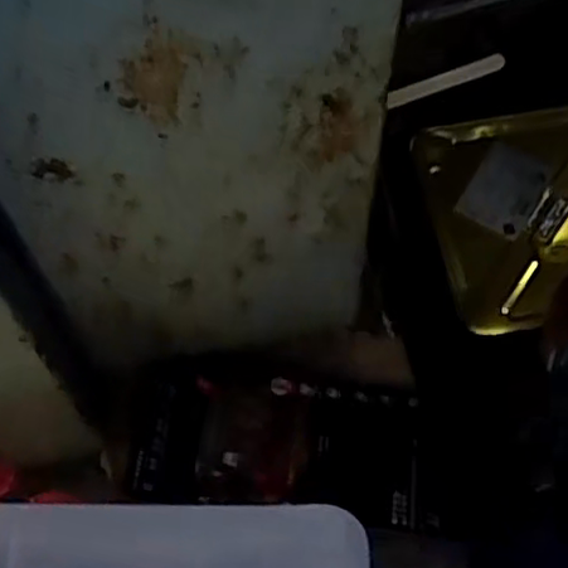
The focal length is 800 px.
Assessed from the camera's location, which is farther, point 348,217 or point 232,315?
point 232,315

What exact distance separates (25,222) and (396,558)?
222mm

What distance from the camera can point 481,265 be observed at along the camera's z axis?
2.364 feet

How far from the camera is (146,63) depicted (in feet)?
0.791

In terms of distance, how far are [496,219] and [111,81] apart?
0.570 meters

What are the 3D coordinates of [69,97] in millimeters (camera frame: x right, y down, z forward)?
(-63, -55, 245)

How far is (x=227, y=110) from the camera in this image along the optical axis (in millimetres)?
265

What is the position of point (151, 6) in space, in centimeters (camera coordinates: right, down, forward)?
(-3.5, -7.4, 22.4)

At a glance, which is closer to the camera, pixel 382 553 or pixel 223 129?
pixel 223 129

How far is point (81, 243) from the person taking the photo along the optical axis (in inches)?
12.18

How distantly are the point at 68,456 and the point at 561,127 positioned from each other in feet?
2.090

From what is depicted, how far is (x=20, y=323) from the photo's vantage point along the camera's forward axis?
28.2 centimetres

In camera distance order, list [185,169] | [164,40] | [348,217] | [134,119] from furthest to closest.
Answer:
1. [348,217]
2. [185,169]
3. [134,119]
4. [164,40]

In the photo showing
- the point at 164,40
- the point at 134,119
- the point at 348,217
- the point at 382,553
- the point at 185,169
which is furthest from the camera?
the point at 382,553

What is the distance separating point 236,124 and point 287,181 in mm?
41

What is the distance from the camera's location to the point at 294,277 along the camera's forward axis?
366mm

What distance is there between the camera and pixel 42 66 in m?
0.233

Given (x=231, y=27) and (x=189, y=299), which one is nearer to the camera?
(x=231, y=27)

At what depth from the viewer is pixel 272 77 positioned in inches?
10.09

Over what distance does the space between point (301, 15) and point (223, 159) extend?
63mm

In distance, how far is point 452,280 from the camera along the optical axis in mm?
707

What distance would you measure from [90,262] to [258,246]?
6.9 centimetres

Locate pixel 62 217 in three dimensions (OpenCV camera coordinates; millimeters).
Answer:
(-79, -23, 292)
